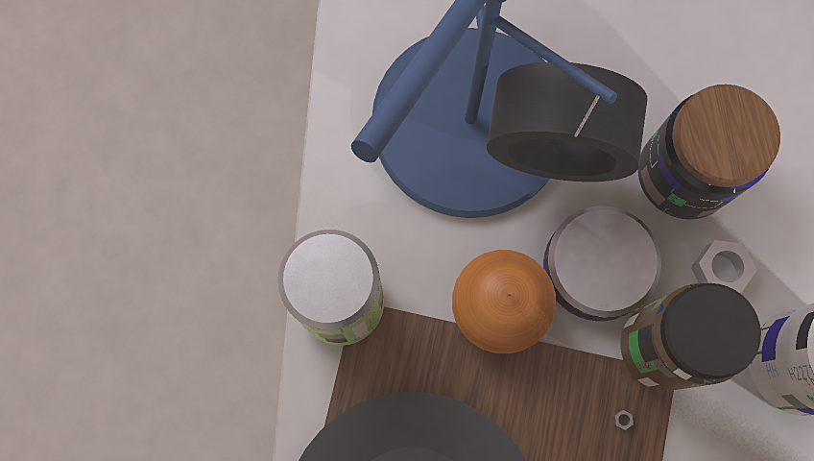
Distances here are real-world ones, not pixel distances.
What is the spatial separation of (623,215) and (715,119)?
101mm

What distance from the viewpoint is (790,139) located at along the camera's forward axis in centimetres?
74.5

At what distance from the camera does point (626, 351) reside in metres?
0.684

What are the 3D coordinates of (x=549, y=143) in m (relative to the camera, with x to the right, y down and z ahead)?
(0.104, -0.063, 0.674)

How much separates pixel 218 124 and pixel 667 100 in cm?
84.7

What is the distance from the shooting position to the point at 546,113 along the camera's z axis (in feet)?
1.931

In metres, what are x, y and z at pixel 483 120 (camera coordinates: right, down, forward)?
(0.061, -0.087, 0.734)

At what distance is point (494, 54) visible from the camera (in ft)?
2.448

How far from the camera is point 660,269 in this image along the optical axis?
0.691 metres

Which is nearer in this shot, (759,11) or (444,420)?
(444,420)

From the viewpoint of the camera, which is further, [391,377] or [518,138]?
[391,377]

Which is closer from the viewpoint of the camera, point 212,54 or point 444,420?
point 444,420

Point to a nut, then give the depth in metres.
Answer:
(731, 254), 0.711 metres

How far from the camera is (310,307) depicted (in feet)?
1.940

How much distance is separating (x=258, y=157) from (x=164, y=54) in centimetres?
22.8

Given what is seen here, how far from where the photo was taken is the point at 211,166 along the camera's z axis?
4.644 ft

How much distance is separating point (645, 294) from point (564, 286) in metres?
0.060

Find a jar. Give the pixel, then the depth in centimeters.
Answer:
(691,338), 58.6 centimeters

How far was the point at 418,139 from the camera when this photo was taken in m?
0.731
